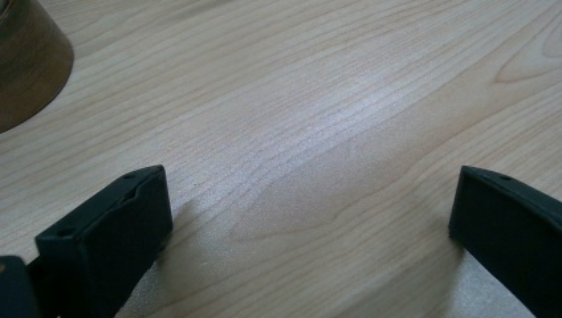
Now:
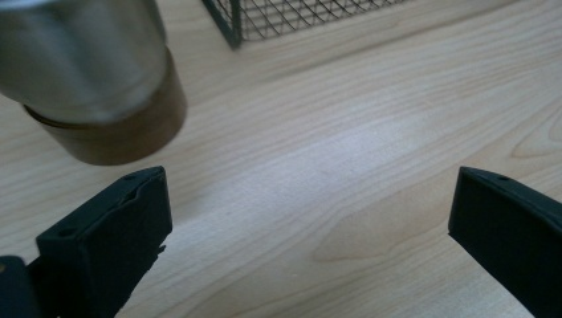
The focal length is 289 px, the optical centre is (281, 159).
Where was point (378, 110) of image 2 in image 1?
[324, 40]
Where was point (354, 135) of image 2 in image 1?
[291, 74]
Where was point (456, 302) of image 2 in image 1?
[423, 277]
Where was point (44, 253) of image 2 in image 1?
on the gripper
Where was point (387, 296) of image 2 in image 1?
[330, 278]
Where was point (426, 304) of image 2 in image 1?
[382, 283]
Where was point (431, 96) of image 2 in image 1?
[392, 16]
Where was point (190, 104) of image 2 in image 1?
[77, 55]
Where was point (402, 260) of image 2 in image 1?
[351, 229]
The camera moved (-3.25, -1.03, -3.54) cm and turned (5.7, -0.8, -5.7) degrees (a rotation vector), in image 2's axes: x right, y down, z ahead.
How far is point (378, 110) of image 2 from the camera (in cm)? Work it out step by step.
Same point in image 1: (324, 40)
Lens distortion: small
With the camera's turn undone = (324, 40) rotated by (-5.7, 0.8, 5.7) degrees = (336, 77)
Shift in x = 336 − 378 = -42 px
Pixels from centre = 336 − 281 = 55 px
Depth = (focal length × move right − pixels from centre × move ahead) / shift = (289 × (-3.25) − 55 × (-3.54)) / (-42) = (-939.25 − (-194.7)) / (-42) = -744.55 / (-42) = 17.7 cm
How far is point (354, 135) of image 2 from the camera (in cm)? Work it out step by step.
Same point in image 1: (291, 74)
Lens distortion: small
With the camera's turn undone = (291, 74) rotated by (-5.7, 0.8, 5.7) degrees = (302, 106)
Shift in x = 302 − 354 = -52 px
Pixels from centre = 302 − 281 = 21 px
Depth = (focal length × move right − pixels from centre × move ahead) / shift = (289 × (-3.25) − 21 × (-3.54)) / (-52) = (-939.25 − (-74.34)) / (-52) = -864.91 / (-52) = 16.6 cm
